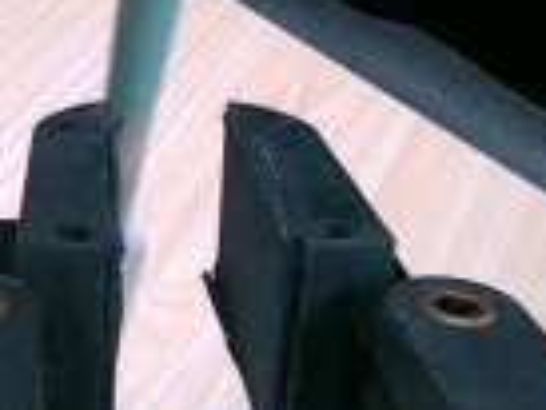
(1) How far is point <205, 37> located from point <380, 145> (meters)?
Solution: 0.129 meters
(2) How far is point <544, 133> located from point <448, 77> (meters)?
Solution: 0.177 meters
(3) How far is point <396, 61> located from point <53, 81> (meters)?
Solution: 1.063 meters
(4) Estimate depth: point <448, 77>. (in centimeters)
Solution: 150.4 centimeters
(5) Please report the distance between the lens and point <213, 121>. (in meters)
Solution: 0.520 meters
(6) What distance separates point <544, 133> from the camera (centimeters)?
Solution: 151.2 centimeters
